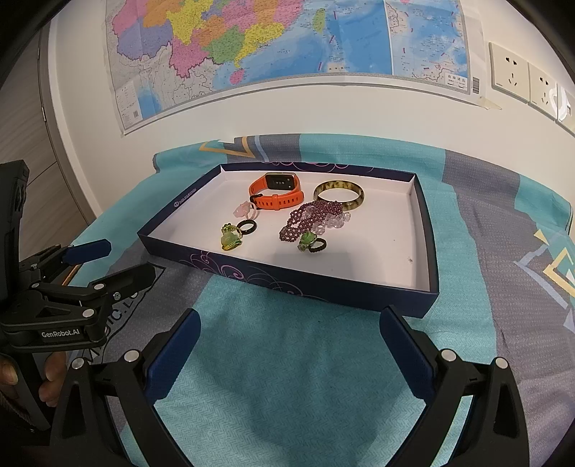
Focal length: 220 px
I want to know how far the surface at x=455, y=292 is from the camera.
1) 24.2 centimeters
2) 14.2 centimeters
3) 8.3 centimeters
2
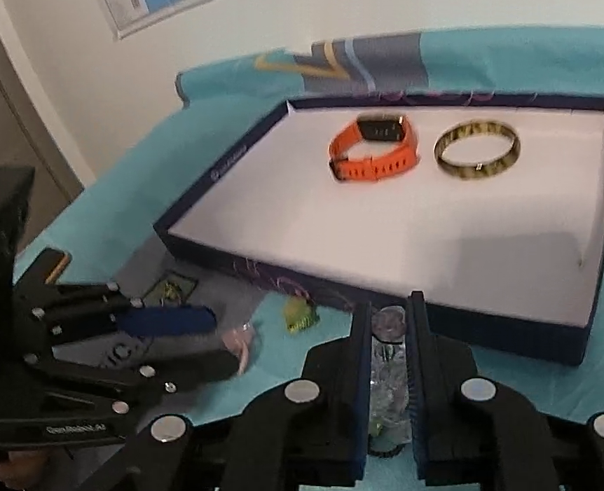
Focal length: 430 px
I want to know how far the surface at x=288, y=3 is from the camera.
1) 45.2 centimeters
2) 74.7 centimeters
1
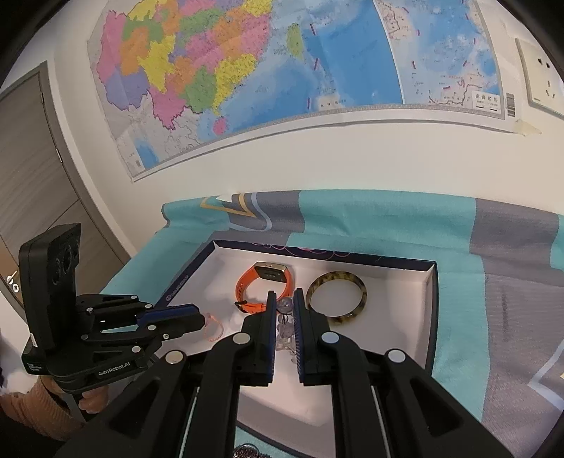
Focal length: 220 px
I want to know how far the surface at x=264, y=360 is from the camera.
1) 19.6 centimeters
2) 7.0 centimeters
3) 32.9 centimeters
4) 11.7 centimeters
2
